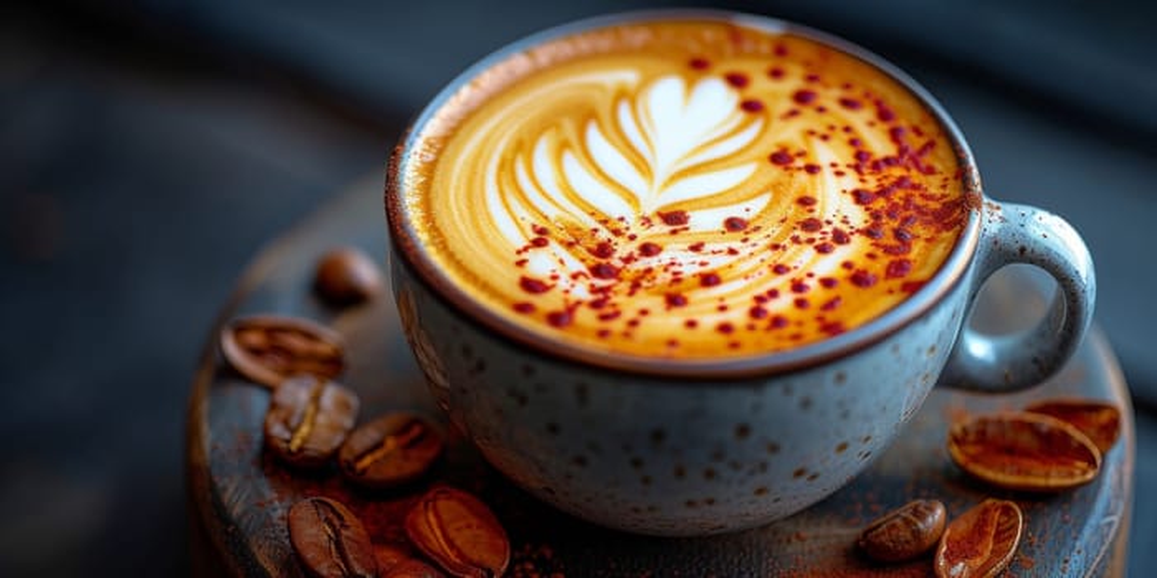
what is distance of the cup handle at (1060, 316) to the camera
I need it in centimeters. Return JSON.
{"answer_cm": 27.0}
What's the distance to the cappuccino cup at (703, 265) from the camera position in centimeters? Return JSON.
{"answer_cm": 25.4}
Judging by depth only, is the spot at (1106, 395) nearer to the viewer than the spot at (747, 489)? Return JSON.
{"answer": false}
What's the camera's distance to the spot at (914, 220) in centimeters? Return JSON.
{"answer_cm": 25.9}
